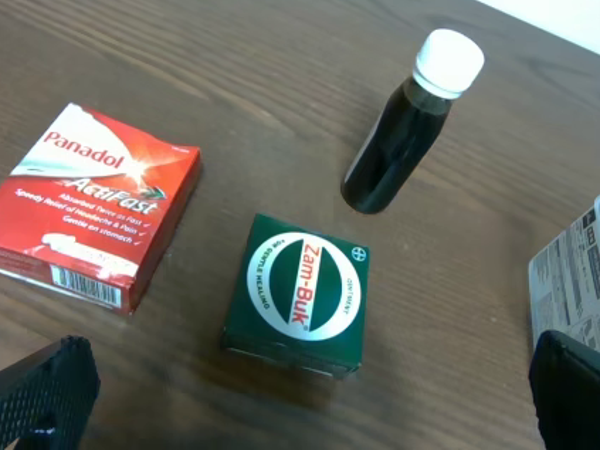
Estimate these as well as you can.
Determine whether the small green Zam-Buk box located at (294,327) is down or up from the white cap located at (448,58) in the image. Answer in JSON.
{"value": "down"}

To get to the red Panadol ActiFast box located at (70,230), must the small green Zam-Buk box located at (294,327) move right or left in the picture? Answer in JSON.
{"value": "left"}

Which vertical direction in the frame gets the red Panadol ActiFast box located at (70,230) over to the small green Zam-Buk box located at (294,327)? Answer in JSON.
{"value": "down"}

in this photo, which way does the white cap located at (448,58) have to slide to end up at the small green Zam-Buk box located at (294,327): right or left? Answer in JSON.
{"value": "left"}

